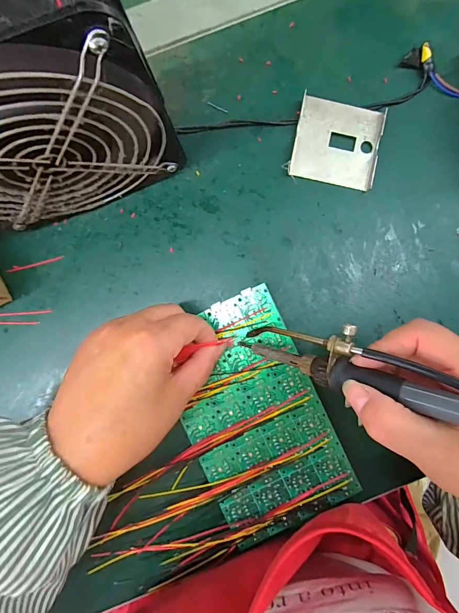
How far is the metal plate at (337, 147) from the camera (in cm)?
28.0
